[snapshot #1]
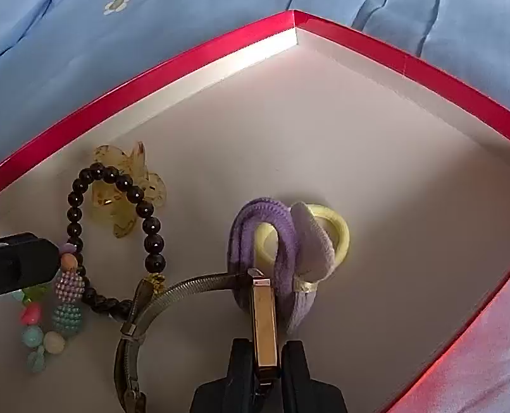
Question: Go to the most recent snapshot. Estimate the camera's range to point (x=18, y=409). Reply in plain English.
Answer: Point (x=18, y=409) sits 12.3 cm from the camera.

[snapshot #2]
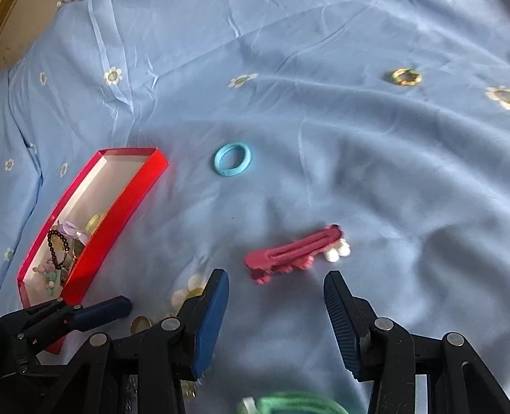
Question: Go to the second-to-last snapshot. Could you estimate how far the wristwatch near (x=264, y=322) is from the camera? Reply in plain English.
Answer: The depth at the wristwatch near (x=264, y=322) is 11.5 cm.

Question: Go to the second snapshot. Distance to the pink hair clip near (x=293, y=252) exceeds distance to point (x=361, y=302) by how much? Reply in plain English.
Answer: Measured from the camera, the pink hair clip near (x=293, y=252) sits behind point (x=361, y=302) by 5.5 cm.

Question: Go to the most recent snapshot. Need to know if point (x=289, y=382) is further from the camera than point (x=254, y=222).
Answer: no

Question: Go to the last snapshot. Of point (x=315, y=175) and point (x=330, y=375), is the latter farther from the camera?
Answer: no

